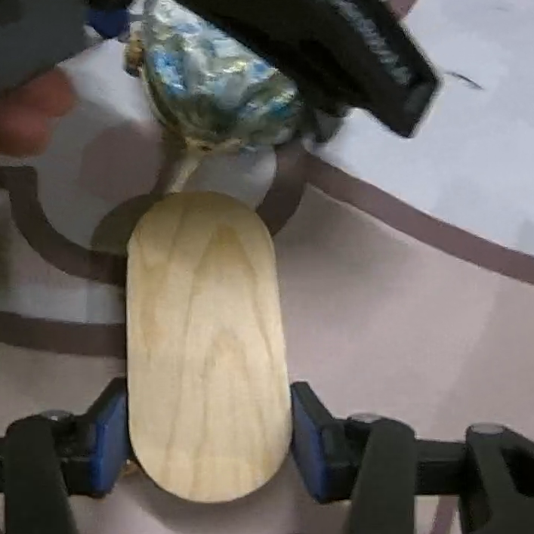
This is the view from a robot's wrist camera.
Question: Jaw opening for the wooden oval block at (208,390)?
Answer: 39 millimetres

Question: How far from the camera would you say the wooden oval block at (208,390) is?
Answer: 133 millimetres

